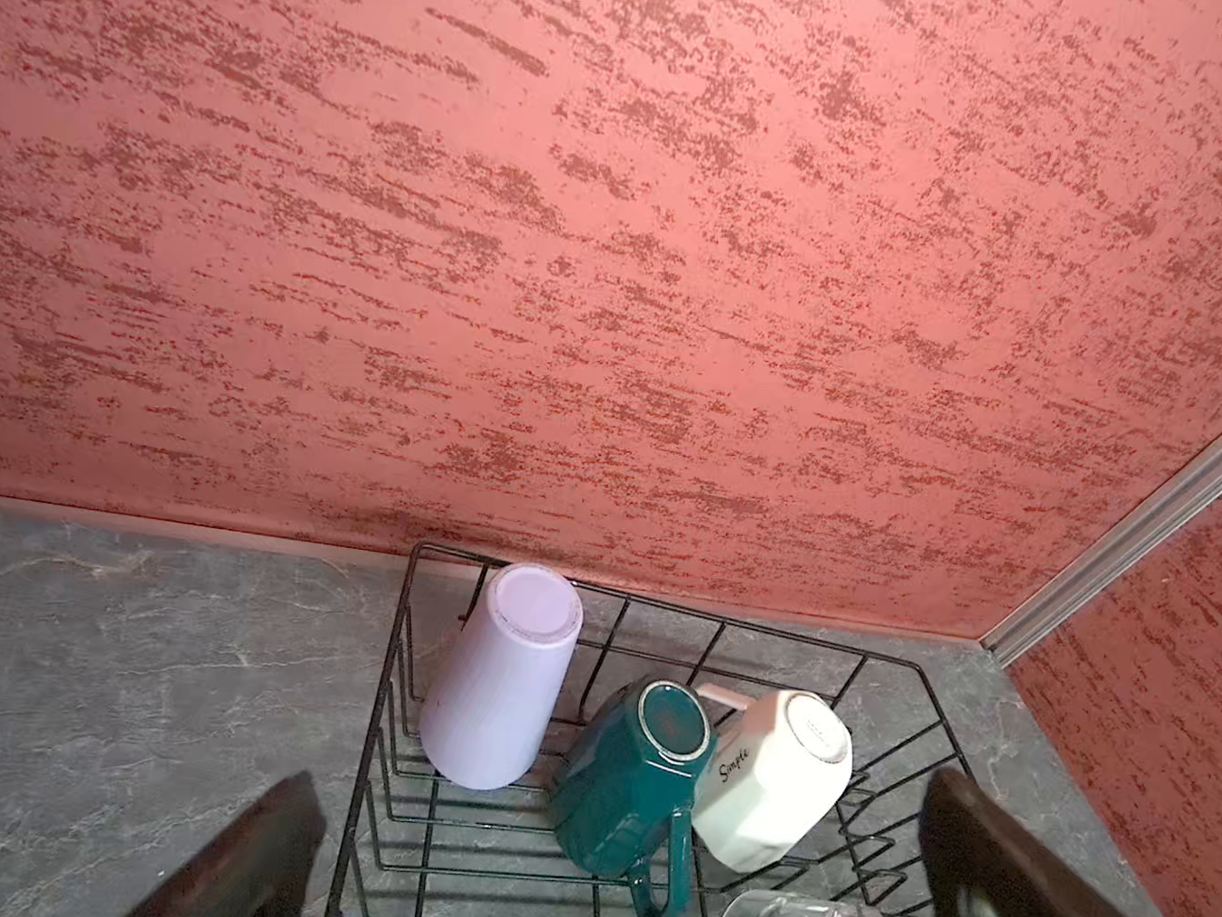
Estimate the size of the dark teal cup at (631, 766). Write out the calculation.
Actual span ≈ 12.4 cm
Endpoints: (617, 877), (644, 677)
Span in pixels = √((644 − 617)² + (877 − 677)²) = 202 px
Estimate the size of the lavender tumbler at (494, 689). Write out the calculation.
Actual span ≈ 14.1 cm
Endpoints: (461, 785), (538, 565)
Span in pixels = √((538 − 461)² + (785 − 565)²) = 233 px
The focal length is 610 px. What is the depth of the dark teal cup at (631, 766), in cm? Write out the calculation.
Distance = focal length × actual span ÷ span in pixels = 610 × 12.4 ÷ 202 = 37.4 cm
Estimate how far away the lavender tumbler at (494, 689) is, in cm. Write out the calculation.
Distance = focal length × actual span ÷ span in pixels = 610 × 14.1 ÷ 233 = 36.9 cm
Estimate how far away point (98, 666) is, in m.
0.386
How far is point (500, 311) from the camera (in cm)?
42.4
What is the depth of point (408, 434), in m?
0.478
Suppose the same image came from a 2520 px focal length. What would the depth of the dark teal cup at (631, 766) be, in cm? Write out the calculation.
Distance = focal length × actual span ÷ span in pixels = 2520 × 12.4 ÷ 202 = 154.7 cm
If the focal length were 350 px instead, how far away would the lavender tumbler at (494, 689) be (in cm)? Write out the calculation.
Distance = focal length × actual span ÷ span in pixels = 350 × 14.1 ÷ 233 = 21.2 cm
